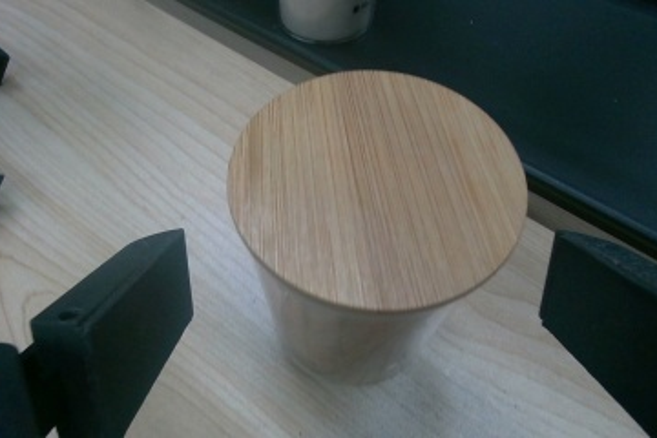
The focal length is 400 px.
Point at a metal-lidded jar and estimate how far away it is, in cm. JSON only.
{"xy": [325, 19], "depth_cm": 21.5}
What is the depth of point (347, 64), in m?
0.22
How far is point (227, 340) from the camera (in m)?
0.12
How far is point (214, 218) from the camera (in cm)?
15.0
